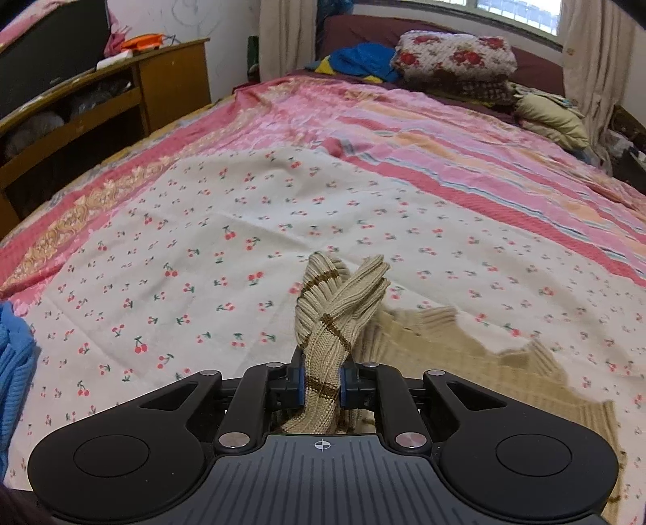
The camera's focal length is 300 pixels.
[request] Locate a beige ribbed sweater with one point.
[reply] (331, 323)
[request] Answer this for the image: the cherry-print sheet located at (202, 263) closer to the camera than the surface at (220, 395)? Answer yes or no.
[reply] no
